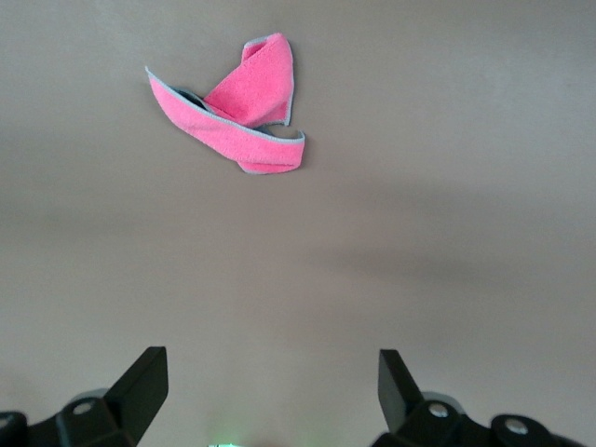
Prompt: How much more forward travel do the fingers need to be level with the towel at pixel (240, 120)?
(A) 29.3 centimeters (B) 17.5 centimeters
Response: A

Prompt: So is the towel left of the fingers, or right of them?
(A) right (B) left
Response: B

Prompt: The towel relative to the end effector axis, up/down, as seen from the wrist camera?
(A) down 15.3 centimeters (B) up 15.3 centimeters
Response: B

